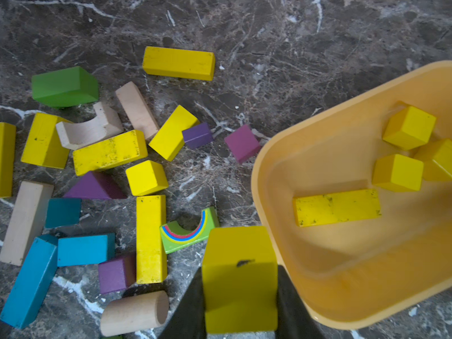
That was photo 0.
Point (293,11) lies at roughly 26 centimetres from the camera.
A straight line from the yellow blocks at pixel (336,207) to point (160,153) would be 21 centimetres long.
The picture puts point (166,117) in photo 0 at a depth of 26 centimetres.
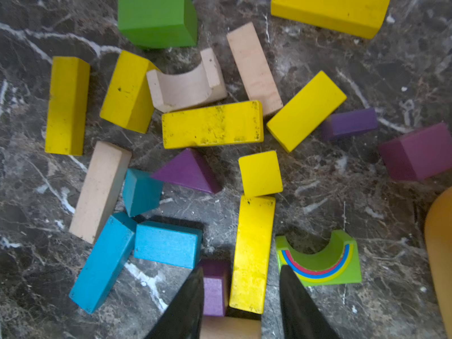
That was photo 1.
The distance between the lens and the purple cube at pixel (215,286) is 15 centimetres.
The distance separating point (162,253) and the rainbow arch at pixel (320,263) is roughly 14 centimetres.
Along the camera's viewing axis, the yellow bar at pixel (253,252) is 16 centimetres out.
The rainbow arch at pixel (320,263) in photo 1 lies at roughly 14 centimetres from the camera.
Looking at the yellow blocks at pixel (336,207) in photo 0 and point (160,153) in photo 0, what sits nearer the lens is the yellow blocks at pixel (336,207) in photo 0.
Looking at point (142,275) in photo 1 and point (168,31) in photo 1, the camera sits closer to point (168,31) in photo 1.
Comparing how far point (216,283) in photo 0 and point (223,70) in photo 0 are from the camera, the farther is point (223,70) in photo 0.
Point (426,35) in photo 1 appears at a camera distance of 14 centimetres.
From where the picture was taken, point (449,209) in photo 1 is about 12 centimetres away.
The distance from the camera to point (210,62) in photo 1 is 15 centimetres.
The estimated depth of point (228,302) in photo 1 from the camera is 17 centimetres.
